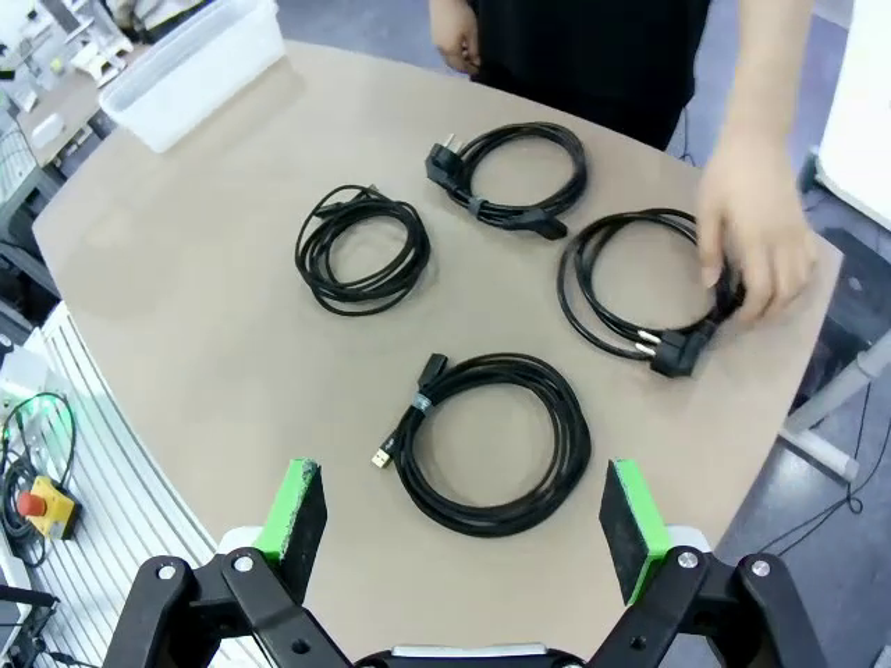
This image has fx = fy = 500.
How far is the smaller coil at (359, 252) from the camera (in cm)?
52.4
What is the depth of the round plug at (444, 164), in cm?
54.2
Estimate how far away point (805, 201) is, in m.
1.350
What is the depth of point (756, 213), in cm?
33.2
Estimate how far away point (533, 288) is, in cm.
45.6
